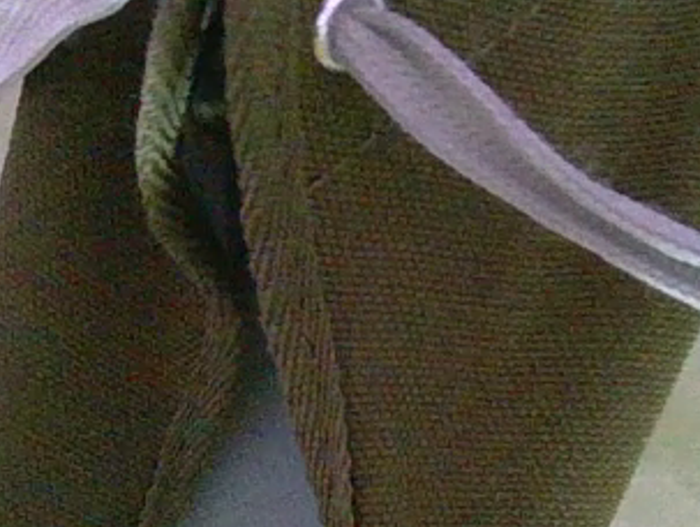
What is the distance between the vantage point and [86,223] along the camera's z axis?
113 mm

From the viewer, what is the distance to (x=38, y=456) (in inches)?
4.36

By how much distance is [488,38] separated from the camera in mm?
113

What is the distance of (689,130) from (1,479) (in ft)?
0.326

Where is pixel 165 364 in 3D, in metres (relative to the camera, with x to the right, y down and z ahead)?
(-0.023, 0.013, 0.112)

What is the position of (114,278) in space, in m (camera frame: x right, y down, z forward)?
(-0.029, 0.002, 0.113)

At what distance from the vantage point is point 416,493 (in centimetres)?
10.5

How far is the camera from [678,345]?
11.9 cm

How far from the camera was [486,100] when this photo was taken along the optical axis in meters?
0.108

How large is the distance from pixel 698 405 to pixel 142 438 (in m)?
0.081

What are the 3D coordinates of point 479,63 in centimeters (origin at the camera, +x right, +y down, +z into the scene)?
(1.6, -2.5, 11.2)

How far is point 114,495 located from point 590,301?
0.065 meters

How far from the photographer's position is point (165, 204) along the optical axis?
107 mm

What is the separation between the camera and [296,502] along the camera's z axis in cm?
10.8

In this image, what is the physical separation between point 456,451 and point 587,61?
5.3cm

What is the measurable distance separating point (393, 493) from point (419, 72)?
0.049 metres

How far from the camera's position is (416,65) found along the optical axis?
0.351ft

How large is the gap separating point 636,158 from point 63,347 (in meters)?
0.077
